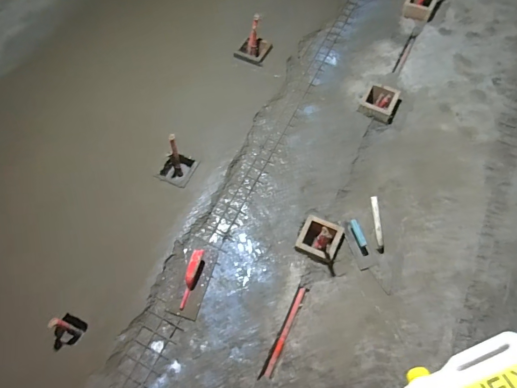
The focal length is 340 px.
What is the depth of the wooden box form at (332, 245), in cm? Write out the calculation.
Edge pixels: (300, 230), (339, 247)
Physical size ≈ 17.3 cm
Apparent size = √((339 − 300)² + (247 − 230)²) = 43 px
Depth = focal length × physical size / apparent size = 340 × 17.3 / 43 = 136.8 cm
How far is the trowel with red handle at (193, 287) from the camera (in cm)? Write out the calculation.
Edge pixels: (206, 244), (179, 316)
Physical size ≈ 30.1 cm
Apparent size = √((206 − 179)² + (316 − 244)²) = 77 px
Depth = focal length × physical size / apparent size = 340 × 30.1 / 77 = 132.9 cm
